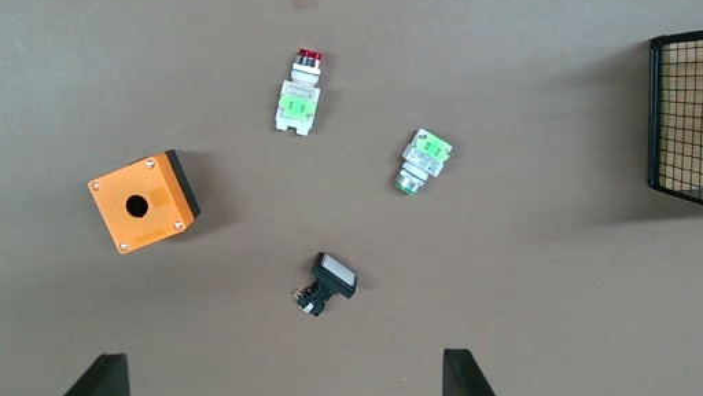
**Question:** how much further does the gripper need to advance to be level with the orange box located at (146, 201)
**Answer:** 13.9in from the fingertips.

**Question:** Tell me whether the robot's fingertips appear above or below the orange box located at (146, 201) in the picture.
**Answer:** In the picture, the robot's fingertips are below the orange box located at (146, 201).

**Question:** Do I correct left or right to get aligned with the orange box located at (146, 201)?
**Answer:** Hmm, left.

